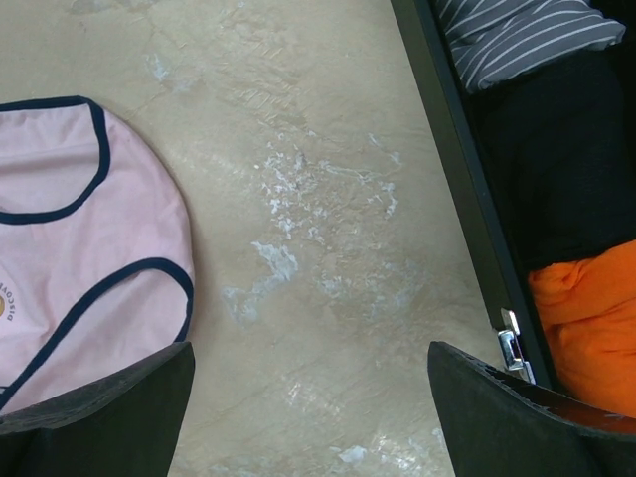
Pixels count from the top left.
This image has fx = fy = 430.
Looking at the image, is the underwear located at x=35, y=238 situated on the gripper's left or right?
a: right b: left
b
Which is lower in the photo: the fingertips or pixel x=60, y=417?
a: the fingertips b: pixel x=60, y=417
b
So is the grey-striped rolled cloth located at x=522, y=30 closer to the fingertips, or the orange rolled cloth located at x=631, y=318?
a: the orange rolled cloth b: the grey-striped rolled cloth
a
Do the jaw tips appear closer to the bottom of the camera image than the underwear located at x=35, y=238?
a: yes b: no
a
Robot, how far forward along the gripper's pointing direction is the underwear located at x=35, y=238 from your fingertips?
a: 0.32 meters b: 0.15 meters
b
